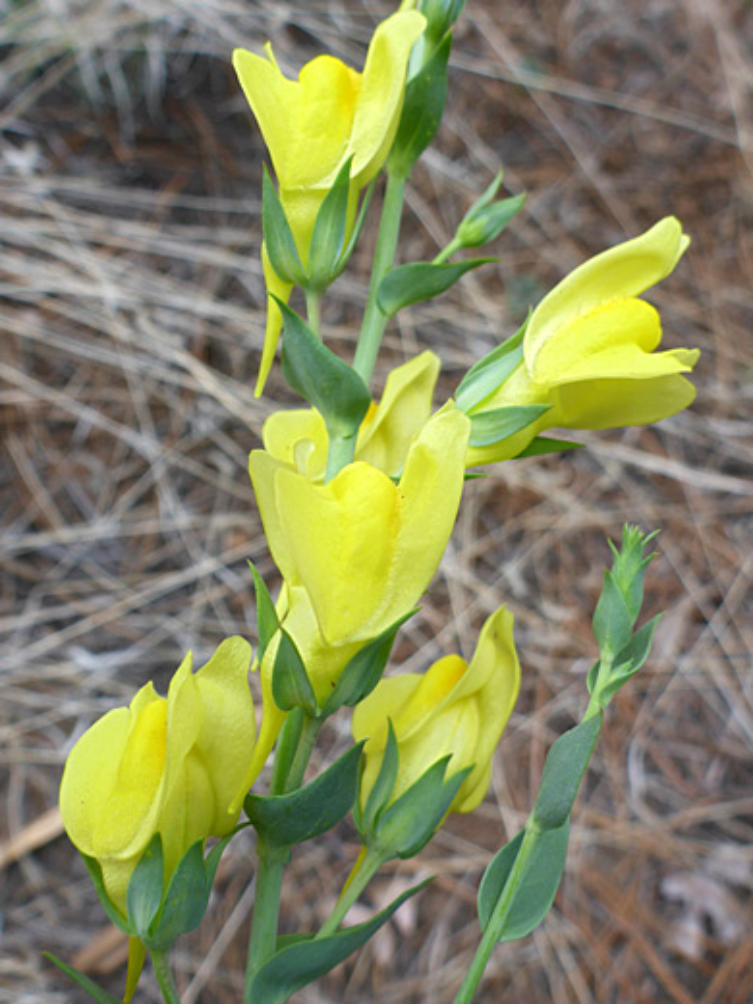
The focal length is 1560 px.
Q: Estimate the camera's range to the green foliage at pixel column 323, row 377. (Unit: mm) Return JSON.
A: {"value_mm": 155}
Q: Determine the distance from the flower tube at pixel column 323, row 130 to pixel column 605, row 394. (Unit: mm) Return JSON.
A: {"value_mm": 38}
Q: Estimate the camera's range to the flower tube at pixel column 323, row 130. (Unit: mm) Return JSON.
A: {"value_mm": 154}
